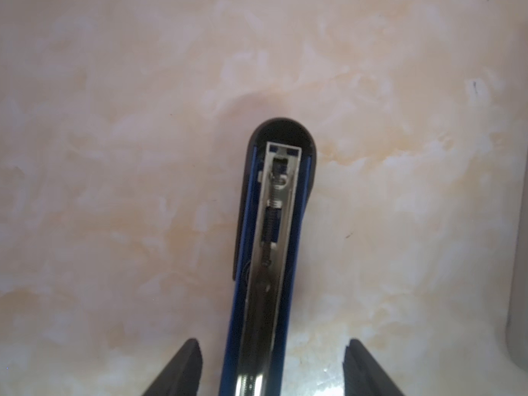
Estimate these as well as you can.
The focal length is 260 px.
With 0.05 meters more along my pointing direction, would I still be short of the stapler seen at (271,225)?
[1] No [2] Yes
[1] No
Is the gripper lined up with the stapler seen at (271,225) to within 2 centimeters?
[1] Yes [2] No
[2] No
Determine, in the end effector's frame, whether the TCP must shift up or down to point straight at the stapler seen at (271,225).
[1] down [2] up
[2] up
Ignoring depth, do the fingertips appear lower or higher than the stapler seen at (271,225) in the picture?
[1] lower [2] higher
[1] lower
